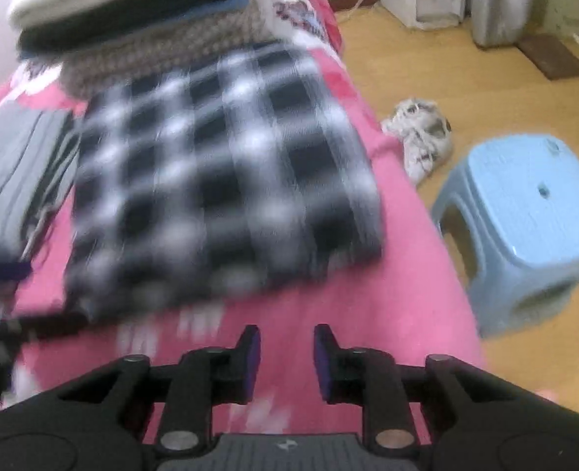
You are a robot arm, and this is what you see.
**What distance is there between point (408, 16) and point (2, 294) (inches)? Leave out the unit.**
54.8

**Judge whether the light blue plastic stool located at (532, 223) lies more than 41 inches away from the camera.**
No.

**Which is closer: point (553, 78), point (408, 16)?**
point (553, 78)

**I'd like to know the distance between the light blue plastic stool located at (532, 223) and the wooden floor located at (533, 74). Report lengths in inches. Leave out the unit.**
34.4

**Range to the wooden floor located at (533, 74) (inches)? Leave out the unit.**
37.5

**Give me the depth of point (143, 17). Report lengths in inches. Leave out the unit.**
9.8

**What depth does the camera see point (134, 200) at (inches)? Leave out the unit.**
9.1

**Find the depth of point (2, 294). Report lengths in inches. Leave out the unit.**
10.3

